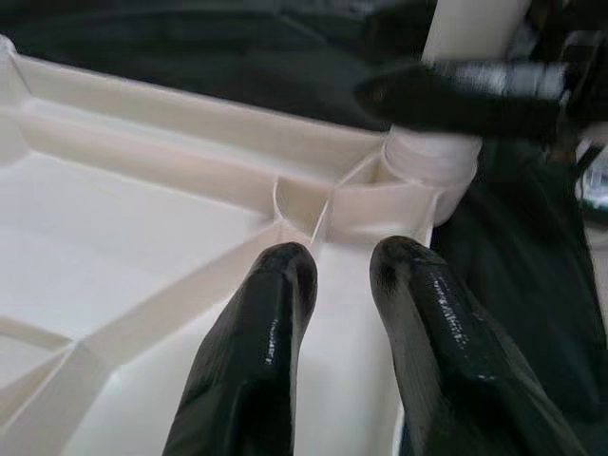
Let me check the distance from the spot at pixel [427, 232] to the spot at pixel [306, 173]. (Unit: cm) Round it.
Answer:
9 cm
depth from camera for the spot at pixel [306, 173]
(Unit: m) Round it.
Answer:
0.24 m
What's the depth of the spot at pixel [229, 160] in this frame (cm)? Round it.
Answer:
21 cm
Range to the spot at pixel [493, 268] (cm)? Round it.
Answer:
23 cm
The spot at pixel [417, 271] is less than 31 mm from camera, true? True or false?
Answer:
false
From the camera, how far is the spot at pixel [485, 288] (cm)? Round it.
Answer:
22 cm
